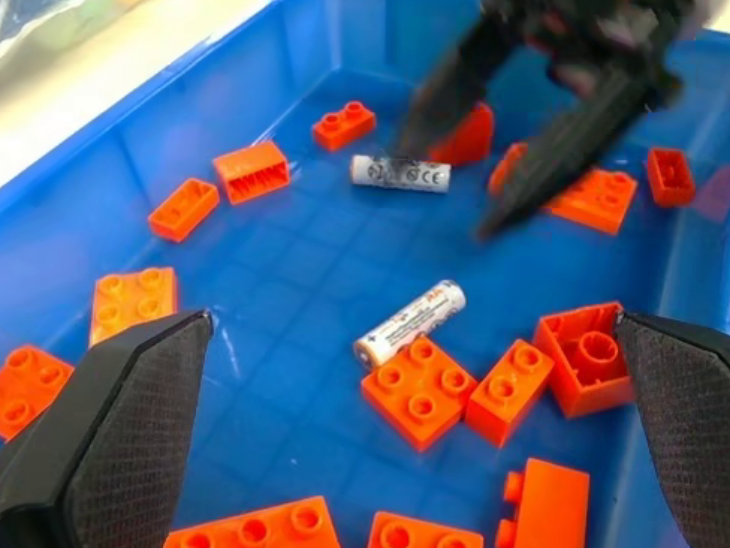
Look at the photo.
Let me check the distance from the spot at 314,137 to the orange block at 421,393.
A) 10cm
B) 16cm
B

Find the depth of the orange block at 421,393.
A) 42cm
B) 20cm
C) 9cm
B

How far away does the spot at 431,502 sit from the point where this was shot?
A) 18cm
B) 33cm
A

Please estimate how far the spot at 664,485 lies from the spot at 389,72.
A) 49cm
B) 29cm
B

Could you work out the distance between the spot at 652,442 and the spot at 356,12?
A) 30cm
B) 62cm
A

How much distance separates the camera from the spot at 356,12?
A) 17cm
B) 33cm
B

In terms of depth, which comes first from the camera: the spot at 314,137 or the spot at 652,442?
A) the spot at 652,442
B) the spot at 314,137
A

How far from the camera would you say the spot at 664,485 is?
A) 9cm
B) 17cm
A

